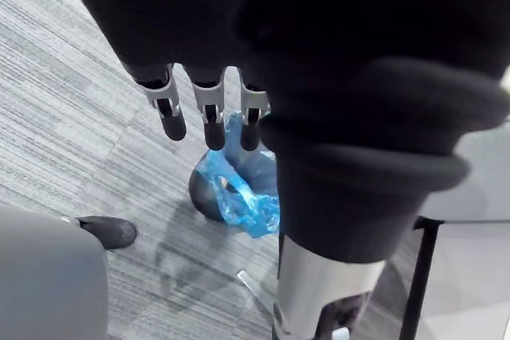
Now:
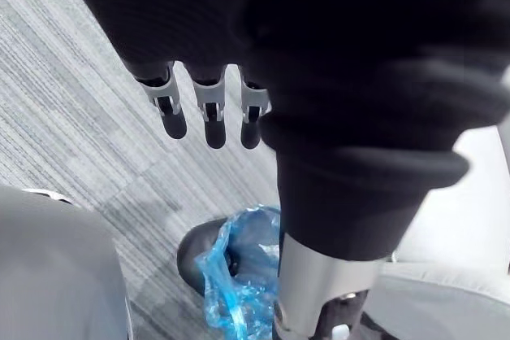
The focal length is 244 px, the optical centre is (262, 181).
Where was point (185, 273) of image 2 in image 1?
[202, 207]
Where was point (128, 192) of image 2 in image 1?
[123, 144]
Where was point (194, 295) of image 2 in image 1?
[217, 226]
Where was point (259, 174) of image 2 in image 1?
hidden
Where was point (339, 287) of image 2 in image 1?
on the gripper
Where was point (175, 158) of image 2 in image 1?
hidden
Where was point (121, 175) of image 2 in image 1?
[110, 129]
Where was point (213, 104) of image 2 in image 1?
on the gripper
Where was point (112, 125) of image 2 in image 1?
[83, 81]
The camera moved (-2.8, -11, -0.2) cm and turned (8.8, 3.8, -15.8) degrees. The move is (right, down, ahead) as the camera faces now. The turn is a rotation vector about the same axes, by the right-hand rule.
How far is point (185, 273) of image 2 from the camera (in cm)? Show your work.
In image 1: (202, 207)
Lens distortion: small
Without the rotation = (202, 207) rotated by (-8.8, -3.8, 15.8) degrees = (173, 226)
Parallax in y = 226 - 273 = -47 px
Pixels from centre = 226 - 181 = 45 px
Depth = (focal length * move down - pixels from centre * move ahead) / parallax = (244 * (-11) - 45 * (-0.2)) / (-47) = (-2684 - (-9)) / (-47) = -2675 / (-47) = 56.9 cm
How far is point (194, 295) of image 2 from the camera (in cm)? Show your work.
In image 1: (217, 226)
Lens distortion: small
Without the rotation = (217, 226) rotated by (-8.8, -3.8, 15.8) degrees = (182, 250)
Parallax in y = 250 - 295 = -45 px
Pixels from centre = 250 - 181 = 69 px
Depth = (focal length * move down - pixels from centre * move ahead) / parallax = (244 * (-11) - 69 * (-0.2)) / (-45) = (-2684 - (-13.8)) / (-45) = -2670.2 / (-45) = 59.3 cm
